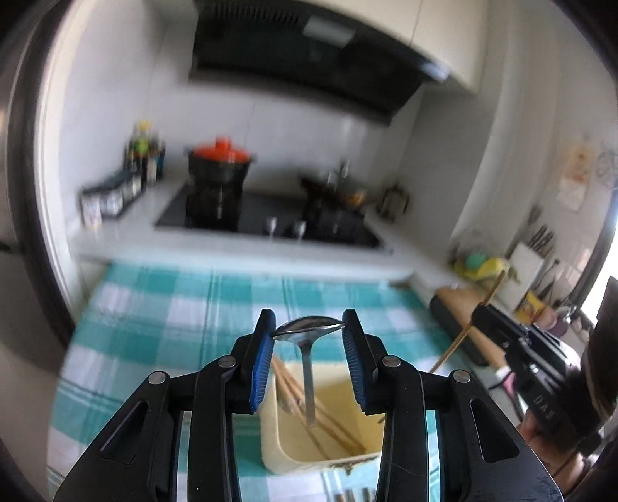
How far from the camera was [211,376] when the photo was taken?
6.6 centimetres

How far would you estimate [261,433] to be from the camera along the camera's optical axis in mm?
244

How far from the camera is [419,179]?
1.00 m

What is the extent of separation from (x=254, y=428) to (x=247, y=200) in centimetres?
75.9

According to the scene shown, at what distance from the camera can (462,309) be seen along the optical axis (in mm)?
558

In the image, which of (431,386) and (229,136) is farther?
(229,136)

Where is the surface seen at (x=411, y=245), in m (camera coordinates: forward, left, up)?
(0.944, -0.444, 0.046)

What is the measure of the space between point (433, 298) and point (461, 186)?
0.49 metres

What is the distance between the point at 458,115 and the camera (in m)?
0.75

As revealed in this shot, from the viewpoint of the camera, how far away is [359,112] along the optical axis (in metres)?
0.89

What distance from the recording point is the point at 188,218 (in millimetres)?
629

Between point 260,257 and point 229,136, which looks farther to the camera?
point 229,136

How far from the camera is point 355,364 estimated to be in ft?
0.26

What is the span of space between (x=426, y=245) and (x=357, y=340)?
1.01m

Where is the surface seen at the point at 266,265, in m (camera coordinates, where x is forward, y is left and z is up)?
(0.584, 0.101, -0.024)

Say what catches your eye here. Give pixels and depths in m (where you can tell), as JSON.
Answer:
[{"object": "metal spoon", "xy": [307, 370]}, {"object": "teal-and-white checked cloth", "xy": [162, 320], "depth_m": 0.390}, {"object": "cream utensil box", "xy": [269, 436]}]

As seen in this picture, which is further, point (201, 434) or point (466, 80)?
point (466, 80)

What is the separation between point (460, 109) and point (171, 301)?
1.24 metres
